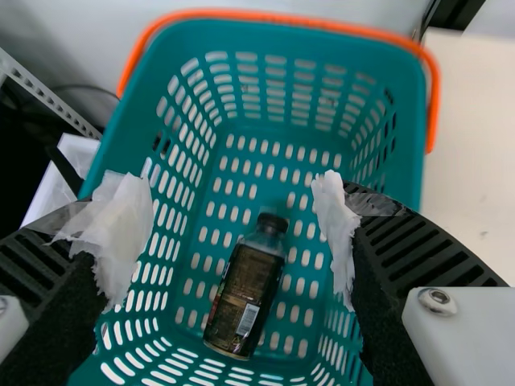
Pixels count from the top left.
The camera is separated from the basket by 0.30 metres.
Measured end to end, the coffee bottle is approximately 0.16 metres.
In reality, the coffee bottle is 0.06 metres wide.
